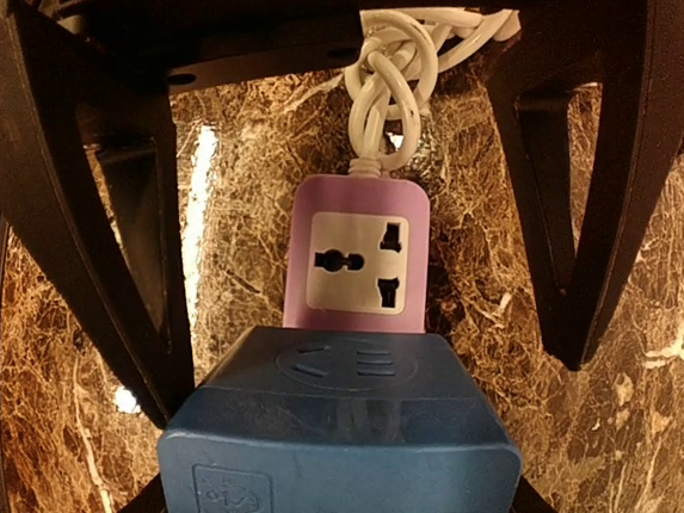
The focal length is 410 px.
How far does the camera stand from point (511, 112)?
8.9 cm

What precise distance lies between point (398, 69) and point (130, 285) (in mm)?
122

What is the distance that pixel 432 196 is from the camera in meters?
0.174

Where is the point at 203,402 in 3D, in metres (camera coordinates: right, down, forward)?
(-0.024, 0.026, 0.066)

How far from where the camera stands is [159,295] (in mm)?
77

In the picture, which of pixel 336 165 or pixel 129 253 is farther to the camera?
pixel 336 165

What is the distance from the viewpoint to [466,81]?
0.180m

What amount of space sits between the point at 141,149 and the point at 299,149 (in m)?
0.102

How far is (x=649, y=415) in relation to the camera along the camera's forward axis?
0.160 metres

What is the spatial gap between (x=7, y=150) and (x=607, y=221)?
0.091m

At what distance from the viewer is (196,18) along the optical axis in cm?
6.4

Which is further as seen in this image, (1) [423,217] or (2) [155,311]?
(1) [423,217]

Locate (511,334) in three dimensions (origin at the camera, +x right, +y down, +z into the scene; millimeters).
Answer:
(74, 34, 167)

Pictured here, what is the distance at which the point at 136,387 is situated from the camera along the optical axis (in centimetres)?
6.1

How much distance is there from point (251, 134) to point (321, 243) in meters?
0.078

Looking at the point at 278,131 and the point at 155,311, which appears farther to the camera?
the point at 278,131

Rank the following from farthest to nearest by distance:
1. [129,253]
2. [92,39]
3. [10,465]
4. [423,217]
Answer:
[10,465], [423,217], [129,253], [92,39]

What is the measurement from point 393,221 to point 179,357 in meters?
0.081

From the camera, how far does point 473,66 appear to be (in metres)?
0.181

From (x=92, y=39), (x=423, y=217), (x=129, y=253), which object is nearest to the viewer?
(x=92, y=39)

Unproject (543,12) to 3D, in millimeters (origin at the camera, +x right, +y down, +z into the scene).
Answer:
(41, -48, 65)

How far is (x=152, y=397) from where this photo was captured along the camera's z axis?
0.205 ft

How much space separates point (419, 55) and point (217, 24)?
0.096 metres
